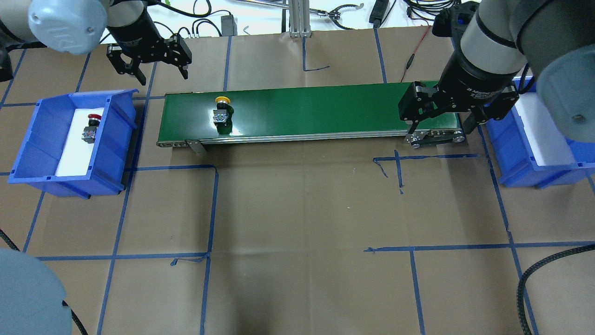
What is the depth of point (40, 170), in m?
0.829
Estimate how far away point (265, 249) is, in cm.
79.6
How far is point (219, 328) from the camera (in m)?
0.724
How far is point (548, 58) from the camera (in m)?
0.246
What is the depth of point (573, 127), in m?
0.237
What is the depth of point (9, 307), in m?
0.214
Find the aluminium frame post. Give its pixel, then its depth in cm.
(299, 11), 97.8 cm
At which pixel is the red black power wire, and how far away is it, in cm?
(410, 61), 100.3 cm
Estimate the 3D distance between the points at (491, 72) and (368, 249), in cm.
51.9
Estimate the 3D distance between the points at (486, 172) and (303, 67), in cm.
60.4
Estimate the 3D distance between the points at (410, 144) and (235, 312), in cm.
61.1
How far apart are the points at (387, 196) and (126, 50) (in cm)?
65.8
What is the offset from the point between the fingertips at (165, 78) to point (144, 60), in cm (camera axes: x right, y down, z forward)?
-1.4, -1.7, -6.6
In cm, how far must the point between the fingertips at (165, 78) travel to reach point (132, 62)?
8.1
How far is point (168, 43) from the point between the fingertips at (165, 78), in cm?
10.5
